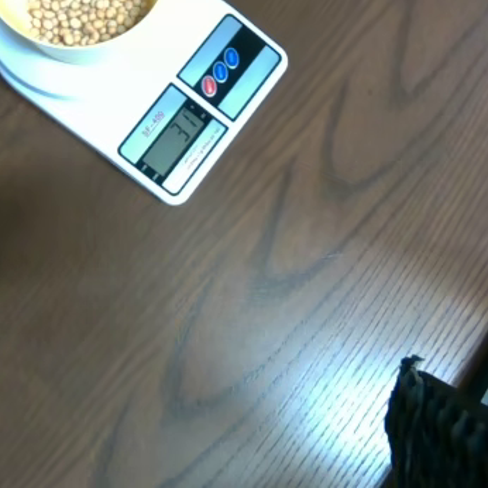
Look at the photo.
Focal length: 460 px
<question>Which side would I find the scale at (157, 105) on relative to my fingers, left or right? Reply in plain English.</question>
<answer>For the scale, it's left.</answer>
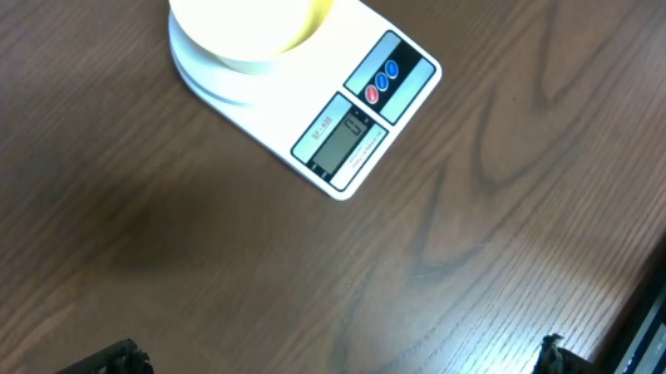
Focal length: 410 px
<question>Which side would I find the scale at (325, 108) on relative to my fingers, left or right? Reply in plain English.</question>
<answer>For the scale, it's left.</answer>
